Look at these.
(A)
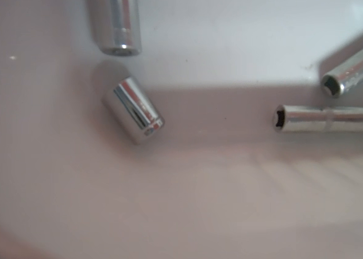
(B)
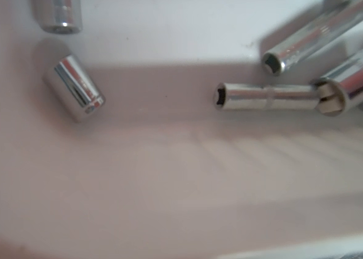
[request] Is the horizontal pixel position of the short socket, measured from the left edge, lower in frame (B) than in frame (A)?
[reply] yes
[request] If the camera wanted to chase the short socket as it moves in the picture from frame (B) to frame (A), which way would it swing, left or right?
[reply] right
